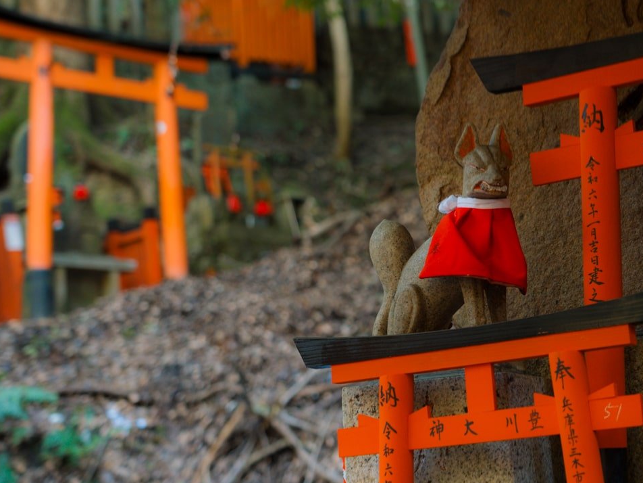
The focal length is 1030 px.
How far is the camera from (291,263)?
35.7 ft

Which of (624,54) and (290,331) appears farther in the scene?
(290,331)

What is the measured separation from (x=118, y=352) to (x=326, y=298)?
1.95m

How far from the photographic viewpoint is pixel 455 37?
394cm

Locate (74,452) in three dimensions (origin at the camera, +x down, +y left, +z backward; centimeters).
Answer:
(150, 175, -747)

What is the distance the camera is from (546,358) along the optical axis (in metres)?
3.37

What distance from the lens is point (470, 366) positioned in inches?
103

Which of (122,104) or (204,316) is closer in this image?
(204,316)

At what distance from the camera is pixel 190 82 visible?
15910 mm

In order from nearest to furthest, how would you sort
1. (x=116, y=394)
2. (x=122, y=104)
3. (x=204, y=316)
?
(x=116, y=394)
(x=204, y=316)
(x=122, y=104)

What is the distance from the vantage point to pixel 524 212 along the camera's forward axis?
3.62 m

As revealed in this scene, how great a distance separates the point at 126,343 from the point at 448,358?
677cm

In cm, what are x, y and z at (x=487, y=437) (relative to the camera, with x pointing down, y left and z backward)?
(49, -41, -254)

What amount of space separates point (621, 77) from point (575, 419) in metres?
0.99

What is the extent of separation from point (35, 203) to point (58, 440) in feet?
10.9

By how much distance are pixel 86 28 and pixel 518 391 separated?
31.2 feet

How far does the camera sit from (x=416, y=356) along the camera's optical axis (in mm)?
2657

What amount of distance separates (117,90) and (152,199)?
6.57 ft

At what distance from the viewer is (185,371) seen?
829 centimetres

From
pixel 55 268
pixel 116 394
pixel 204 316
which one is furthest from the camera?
pixel 55 268

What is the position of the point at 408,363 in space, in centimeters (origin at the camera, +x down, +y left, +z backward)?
(32, -23, -268)

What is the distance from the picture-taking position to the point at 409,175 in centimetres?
1428

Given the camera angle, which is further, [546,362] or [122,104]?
[122,104]
